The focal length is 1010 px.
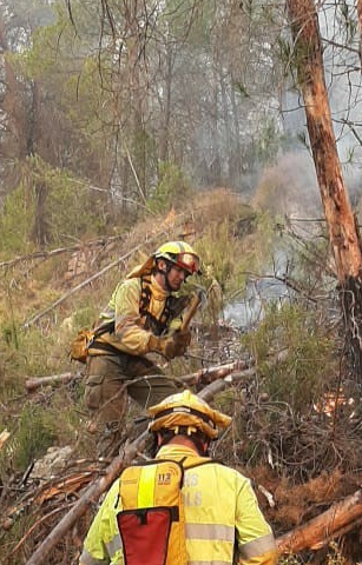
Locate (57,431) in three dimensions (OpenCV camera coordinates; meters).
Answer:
(-1.03, 1.25, 8.55)

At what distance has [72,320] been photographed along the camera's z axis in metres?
11.0

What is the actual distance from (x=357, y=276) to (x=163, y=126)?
1173cm

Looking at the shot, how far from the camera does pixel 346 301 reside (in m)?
6.78

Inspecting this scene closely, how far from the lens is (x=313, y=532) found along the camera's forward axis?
585cm

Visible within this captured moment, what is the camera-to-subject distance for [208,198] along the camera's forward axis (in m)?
14.4

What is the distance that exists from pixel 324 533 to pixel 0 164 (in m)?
15.3

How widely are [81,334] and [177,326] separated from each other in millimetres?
764

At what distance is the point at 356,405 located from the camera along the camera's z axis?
286 inches

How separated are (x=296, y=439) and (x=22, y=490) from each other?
1.91m

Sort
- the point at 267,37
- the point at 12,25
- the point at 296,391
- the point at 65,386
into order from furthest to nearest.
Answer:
the point at 12,25 → the point at 65,386 → the point at 296,391 → the point at 267,37

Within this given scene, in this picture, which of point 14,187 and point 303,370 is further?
point 14,187

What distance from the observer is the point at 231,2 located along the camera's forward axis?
4622 millimetres

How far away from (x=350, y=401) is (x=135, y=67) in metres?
3.85

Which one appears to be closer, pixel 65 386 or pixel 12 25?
pixel 65 386

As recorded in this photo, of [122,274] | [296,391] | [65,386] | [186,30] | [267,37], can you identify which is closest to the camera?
[186,30]

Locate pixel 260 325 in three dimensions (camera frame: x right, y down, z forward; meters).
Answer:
(0.66, 0.36, 8.43)

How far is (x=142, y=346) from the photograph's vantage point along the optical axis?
7.16 meters

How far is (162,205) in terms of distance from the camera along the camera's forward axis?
13.9 m

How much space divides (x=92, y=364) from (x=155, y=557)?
3.44 meters

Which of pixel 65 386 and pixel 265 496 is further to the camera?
pixel 65 386

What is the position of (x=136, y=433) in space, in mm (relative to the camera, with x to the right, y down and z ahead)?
(-303, 1039, 6978)

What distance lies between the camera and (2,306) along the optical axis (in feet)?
39.3
